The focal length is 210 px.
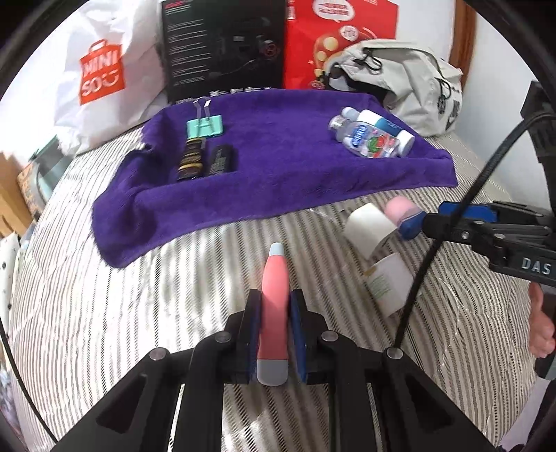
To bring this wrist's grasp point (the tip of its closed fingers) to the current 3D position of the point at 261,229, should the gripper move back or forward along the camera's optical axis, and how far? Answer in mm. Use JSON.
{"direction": "forward", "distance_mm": 28}

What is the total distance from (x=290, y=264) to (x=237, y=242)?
41mm

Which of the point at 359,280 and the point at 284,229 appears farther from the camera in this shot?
the point at 284,229

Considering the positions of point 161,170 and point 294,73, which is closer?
point 161,170

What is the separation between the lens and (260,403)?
0.09 meters

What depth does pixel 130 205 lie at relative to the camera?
121 millimetres

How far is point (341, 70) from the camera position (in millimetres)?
282

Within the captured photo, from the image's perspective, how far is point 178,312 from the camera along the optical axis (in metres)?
0.12

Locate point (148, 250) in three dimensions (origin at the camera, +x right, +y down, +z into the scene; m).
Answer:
(-0.097, 0.007, 0.144)

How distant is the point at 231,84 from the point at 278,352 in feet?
1.31

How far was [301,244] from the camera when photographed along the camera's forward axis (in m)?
0.15

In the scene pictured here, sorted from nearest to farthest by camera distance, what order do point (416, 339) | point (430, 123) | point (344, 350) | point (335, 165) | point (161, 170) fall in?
point (344, 350), point (416, 339), point (335, 165), point (161, 170), point (430, 123)

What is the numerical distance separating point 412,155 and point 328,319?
23.9cm

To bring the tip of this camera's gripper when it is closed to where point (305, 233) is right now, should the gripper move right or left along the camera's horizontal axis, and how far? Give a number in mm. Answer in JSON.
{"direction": "right", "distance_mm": 24}

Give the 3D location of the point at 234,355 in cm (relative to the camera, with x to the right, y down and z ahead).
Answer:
(-1.5, 4.3, 7.1)

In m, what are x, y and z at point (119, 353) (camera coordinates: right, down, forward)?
(-0.102, 0.074, 0.098)

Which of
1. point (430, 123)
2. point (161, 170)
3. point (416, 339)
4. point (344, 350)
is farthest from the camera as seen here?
point (430, 123)

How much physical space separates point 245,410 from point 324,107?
0.37m

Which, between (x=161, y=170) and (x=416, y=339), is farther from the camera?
(x=161, y=170)

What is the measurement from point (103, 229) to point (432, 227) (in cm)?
23.1

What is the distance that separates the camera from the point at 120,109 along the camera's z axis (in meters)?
0.22

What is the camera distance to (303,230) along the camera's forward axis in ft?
0.52

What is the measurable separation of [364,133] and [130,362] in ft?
0.93

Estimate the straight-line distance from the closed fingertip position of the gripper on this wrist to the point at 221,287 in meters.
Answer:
0.03

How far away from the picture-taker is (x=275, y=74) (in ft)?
0.98

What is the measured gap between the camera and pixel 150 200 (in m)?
0.13

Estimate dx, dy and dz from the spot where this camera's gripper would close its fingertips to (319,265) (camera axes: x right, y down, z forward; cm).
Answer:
(3.1, -1.8, 1.1)
